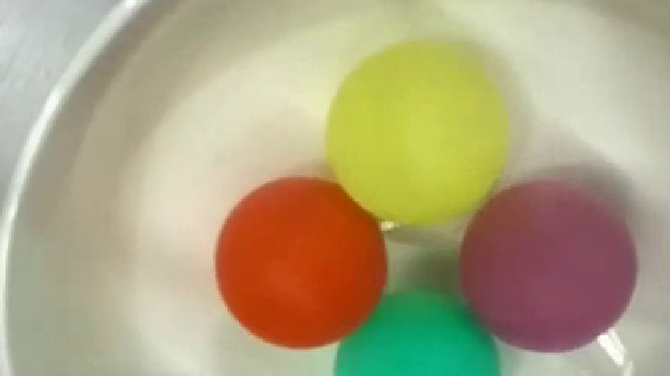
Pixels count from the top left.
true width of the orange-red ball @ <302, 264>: 3.9 centimeters
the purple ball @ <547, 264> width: 3.9 centimeters
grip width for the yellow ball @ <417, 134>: 3.9 centimeters
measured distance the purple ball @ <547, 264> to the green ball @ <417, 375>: 3.8 centimeters
